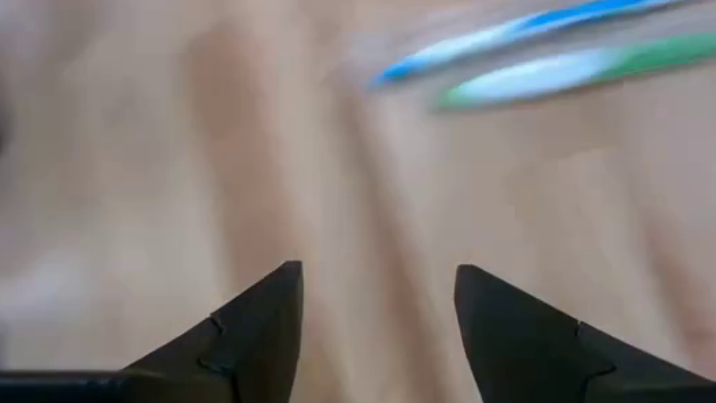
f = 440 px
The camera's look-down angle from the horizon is 77 deg.
